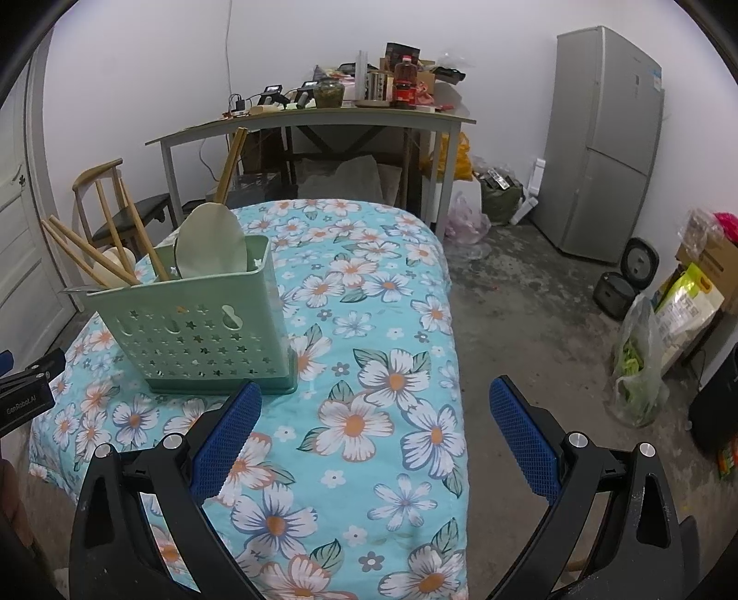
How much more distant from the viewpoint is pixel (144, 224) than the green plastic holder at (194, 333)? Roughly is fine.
approximately 27 inches
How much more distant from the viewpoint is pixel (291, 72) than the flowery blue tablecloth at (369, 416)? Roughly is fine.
approximately 51 inches
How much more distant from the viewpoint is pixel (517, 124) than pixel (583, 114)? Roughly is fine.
approximately 21 inches
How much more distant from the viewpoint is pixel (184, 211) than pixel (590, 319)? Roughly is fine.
approximately 12 inches
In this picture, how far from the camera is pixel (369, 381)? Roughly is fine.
approximately 11 inches
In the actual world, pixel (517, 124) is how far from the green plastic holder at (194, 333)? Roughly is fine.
approximately 90 inches
